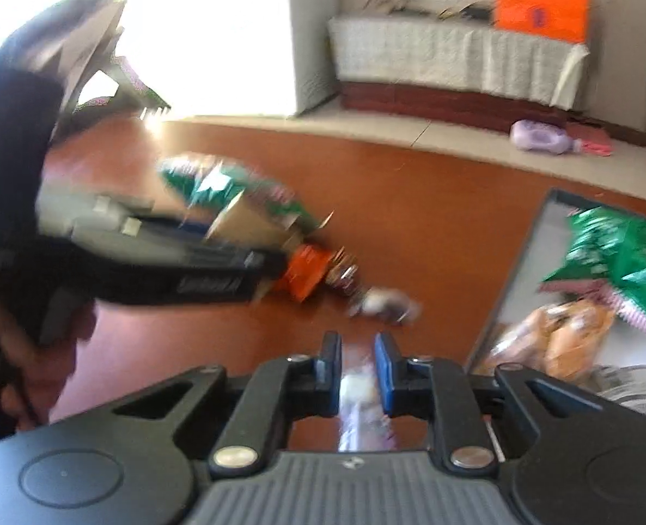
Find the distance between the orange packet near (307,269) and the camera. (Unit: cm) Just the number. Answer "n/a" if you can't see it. 31
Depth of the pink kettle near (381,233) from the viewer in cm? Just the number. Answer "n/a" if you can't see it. n/a
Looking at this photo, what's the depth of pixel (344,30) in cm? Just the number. 179
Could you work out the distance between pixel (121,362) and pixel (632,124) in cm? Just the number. 240
